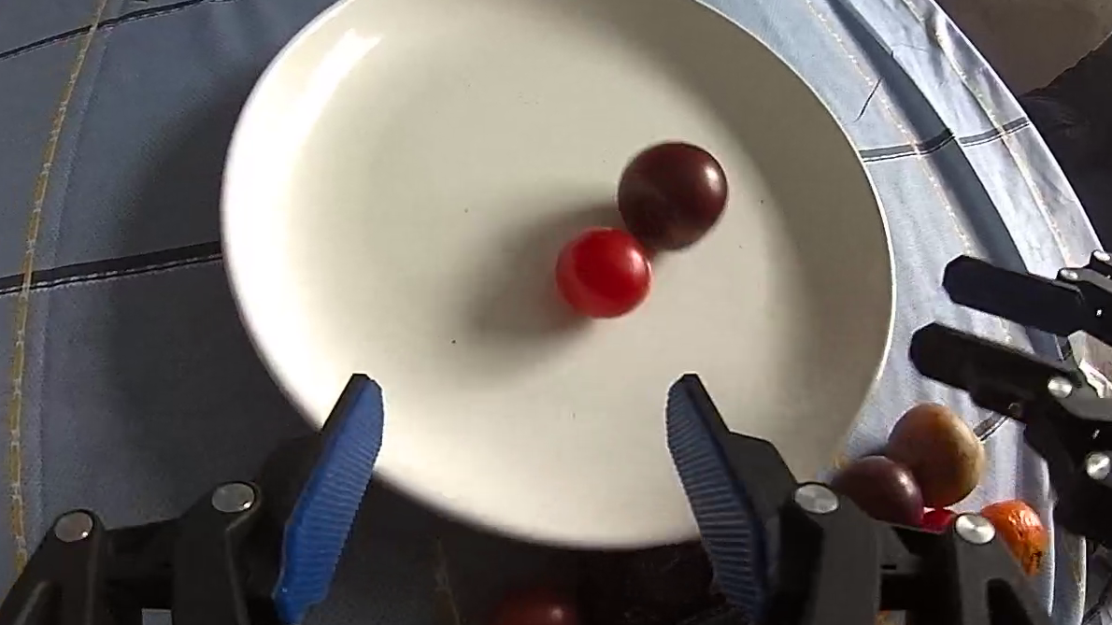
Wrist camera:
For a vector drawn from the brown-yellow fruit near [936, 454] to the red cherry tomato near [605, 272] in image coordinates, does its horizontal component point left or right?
left
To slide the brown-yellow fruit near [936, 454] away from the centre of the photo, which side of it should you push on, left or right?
left
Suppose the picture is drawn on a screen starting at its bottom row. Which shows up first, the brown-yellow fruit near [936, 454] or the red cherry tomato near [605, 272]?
the brown-yellow fruit
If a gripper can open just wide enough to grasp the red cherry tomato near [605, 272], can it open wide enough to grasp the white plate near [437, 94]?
no
